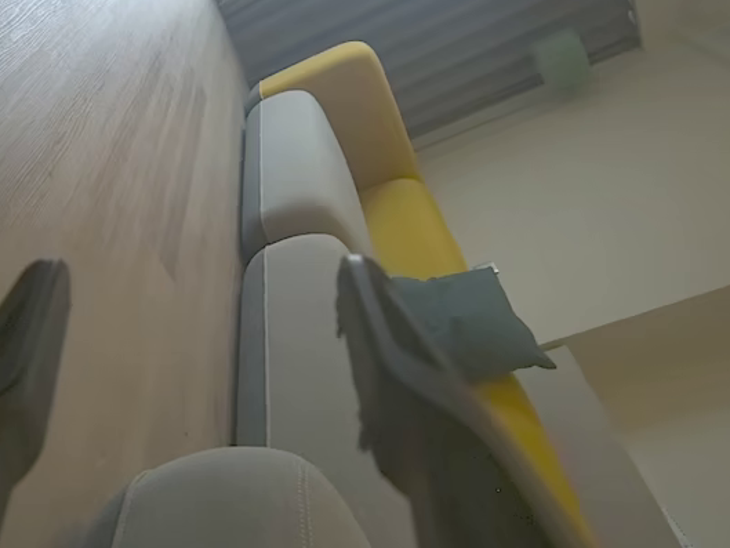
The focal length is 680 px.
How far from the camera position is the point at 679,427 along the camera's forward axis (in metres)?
2.43

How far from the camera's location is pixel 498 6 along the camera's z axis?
11.447 ft

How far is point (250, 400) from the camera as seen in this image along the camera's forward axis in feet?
4.95

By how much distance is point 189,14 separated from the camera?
248.7cm

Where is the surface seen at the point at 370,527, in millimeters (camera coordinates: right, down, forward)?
(2, 419, 1201)

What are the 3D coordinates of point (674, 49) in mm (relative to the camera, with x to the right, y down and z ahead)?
(1499, -1114, 3564)

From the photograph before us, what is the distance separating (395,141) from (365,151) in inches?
5.30

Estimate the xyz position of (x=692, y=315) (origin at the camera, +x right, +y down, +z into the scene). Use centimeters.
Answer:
(105.1, 12.5, 249.3)

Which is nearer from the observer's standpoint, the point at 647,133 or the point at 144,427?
the point at 144,427

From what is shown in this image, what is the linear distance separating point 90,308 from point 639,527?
59.09 inches

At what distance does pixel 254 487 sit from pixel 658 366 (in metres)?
2.15

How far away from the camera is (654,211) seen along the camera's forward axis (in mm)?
2790

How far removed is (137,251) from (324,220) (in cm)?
75.7

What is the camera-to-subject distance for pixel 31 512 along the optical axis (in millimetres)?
785

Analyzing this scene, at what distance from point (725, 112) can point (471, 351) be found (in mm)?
1819

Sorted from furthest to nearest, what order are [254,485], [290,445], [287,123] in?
[287,123], [290,445], [254,485]

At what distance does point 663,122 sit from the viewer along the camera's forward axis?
3.17 meters

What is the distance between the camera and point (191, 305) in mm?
1527

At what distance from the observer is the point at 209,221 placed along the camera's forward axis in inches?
73.35

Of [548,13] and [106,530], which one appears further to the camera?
[548,13]

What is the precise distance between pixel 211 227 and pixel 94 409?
3.085ft

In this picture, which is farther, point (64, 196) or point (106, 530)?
point (64, 196)

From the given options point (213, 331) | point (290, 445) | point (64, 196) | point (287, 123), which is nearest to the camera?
point (64, 196)
